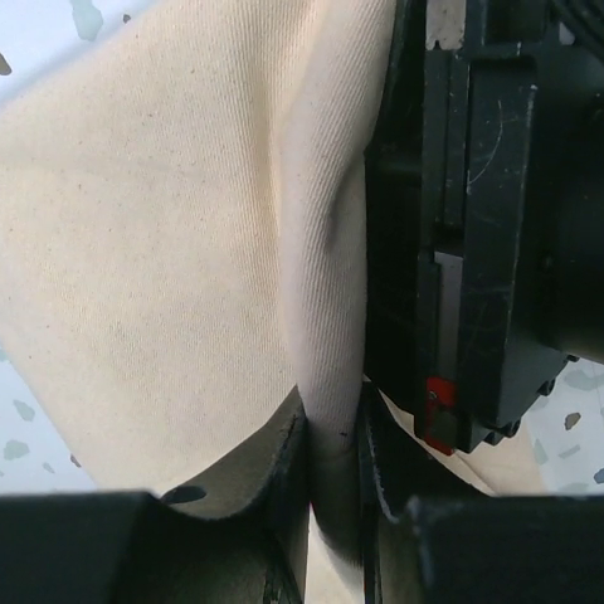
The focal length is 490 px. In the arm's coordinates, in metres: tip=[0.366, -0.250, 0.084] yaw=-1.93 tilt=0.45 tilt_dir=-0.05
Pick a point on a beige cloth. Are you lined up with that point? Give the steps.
Beige cloth: at (161, 201)
Going straight down, the gripper lands at: (339, 387)
Gap right in the picture ≈ -0.080 m
Gap up in the picture ≈ 0.042 m
Picture right, in the arm's axes = (cos(yaw), sin(yaw)) = (cos(-1.93), sin(-1.93)) = (-0.352, -0.936)
Picture up, in the arm's axes = (-sin(yaw), cos(yaw)) = (0.936, -0.352)
Move = gap right × picture right + gap up × picture up = -0.080 × (-0.352, -0.936) + 0.042 × (0.936, -0.352) = (0.067, 0.060) m
Target = tip + move = (0.366, -0.250) + (0.067, 0.060) = (0.433, -0.190) m
Length of the move = √(0.067² + 0.060²) = 0.090 m
Lined up (within 0.02 m)? 0.090 ≥ 0.02, so no
